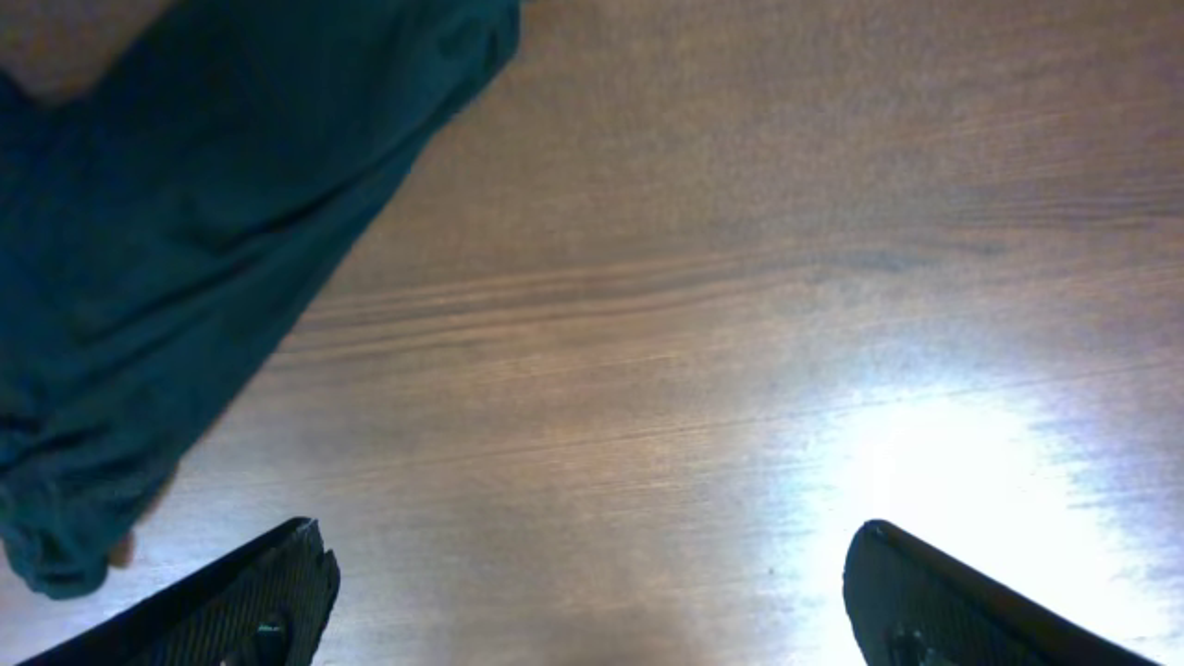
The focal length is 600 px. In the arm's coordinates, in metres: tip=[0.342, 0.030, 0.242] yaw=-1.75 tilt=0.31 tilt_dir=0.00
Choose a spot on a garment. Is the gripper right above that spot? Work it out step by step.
Garment: at (198, 184)
Going straight down, the gripper lands at: (615, 340)
Gap right in the image ≈ -0.241 m
Gap up in the image ≈ 0.090 m
Image right, in the arm's axes = (cos(yaw), sin(yaw)) = (cos(-1.75), sin(-1.75)) = (-0.178, -0.984)
Image up, in the arm's axes = (-sin(yaw), cos(yaw)) = (0.984, -0.178)
Move = gap right × image right + gap up × image up = -0.241 × (-0.178, -0.984) + 0.090 × (0.984, -0.178) = (0.131, 0.221) m
New position = tip + move = (0.342, 0.030) + (0.131, 0.221) = (0.473, 0.251) m
Distance to move = √(0.131² + 0.221²) = 0.257 m
Lined up (within 0.02 m)? 0.257 ≥ 0.02, so no
